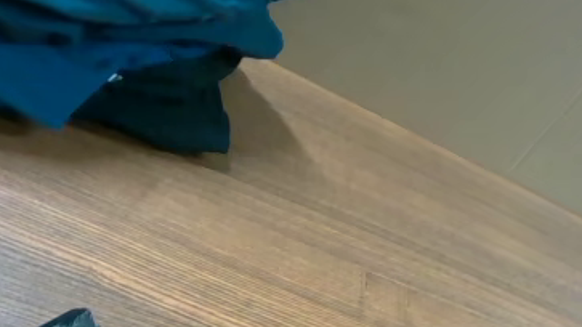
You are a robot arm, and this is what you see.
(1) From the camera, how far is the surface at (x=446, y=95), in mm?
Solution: About 595 mm
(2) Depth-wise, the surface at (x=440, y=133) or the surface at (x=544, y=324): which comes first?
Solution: The surface at (x=544, y=324)
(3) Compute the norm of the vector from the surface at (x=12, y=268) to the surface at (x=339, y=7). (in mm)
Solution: About 411 mm
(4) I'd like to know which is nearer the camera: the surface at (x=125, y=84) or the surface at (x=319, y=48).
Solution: The surface at (x=125, y=84)
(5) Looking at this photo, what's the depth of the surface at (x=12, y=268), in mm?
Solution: About 279 mm
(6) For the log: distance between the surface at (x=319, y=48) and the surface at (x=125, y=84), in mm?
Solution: About 269 mm
